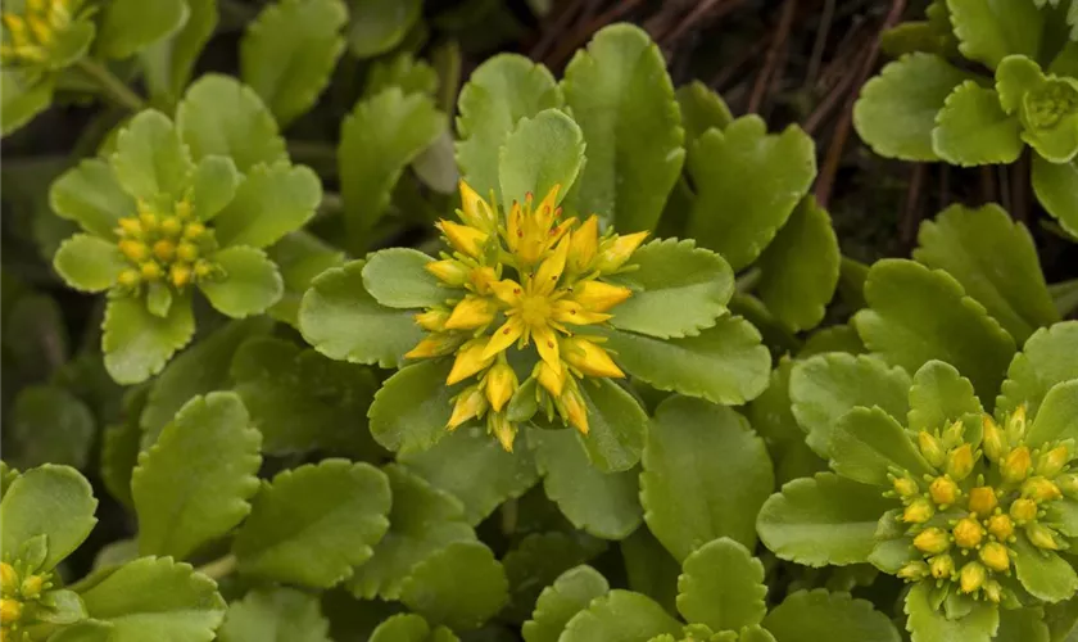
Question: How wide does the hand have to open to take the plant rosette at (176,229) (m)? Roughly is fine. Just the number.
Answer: 0.05

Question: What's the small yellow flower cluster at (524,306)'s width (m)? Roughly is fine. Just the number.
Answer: 0.04

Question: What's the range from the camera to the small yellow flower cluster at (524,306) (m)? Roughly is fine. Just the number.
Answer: 0.25

